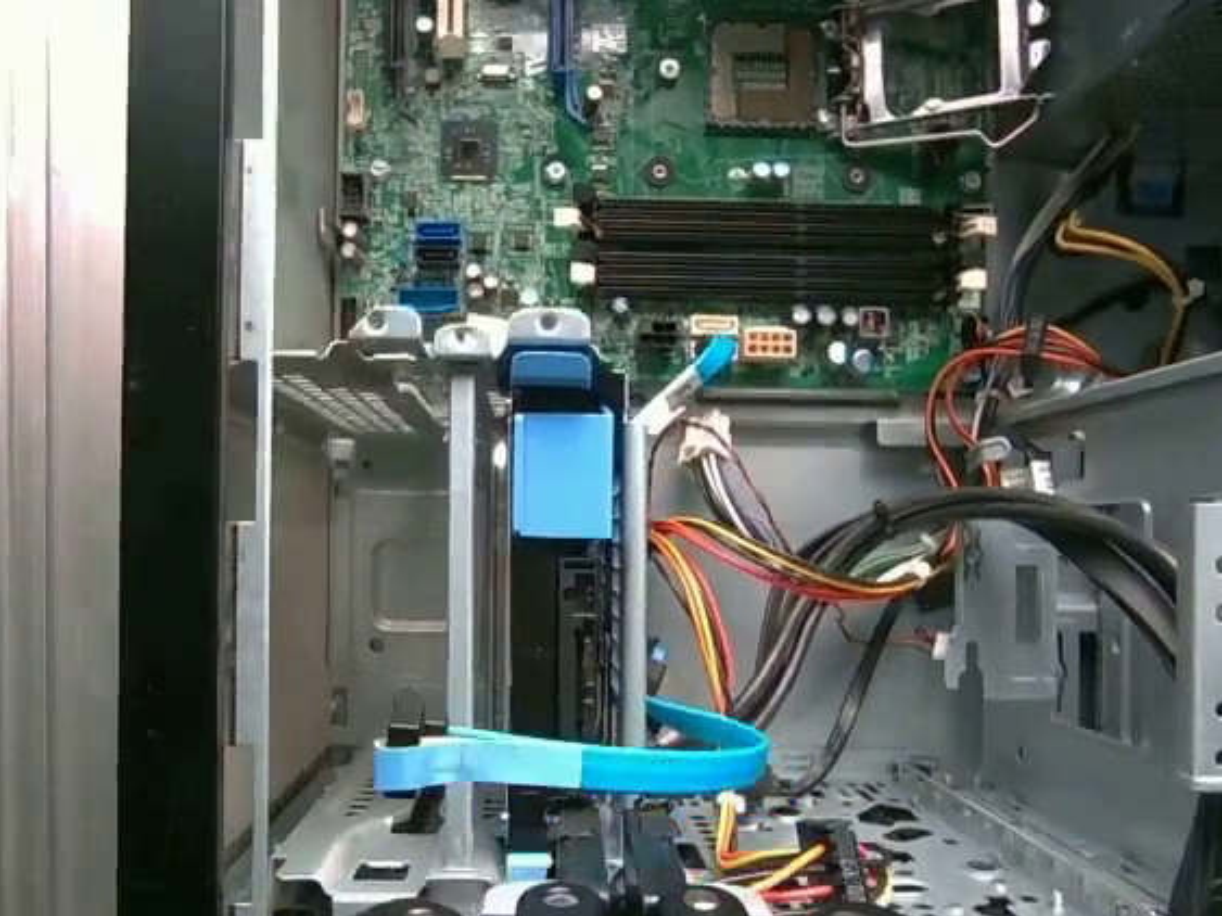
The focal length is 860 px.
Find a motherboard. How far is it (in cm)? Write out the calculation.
Position in the image: (637, 163)
Edge pixels: (342, 183), (982, 198)
Apparent span = sqrt((982 - 342)**2 + (198 - 183)**2) = 640 px
Real span ~ 24.0 cm
Depth = focal length * real span / apparent span = 860 * 24.0 / 640 = 32.2 cm
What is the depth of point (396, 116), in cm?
32.0
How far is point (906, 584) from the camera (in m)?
0.277
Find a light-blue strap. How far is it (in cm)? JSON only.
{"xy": [491, 758], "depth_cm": 16.9}
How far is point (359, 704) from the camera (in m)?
0.333
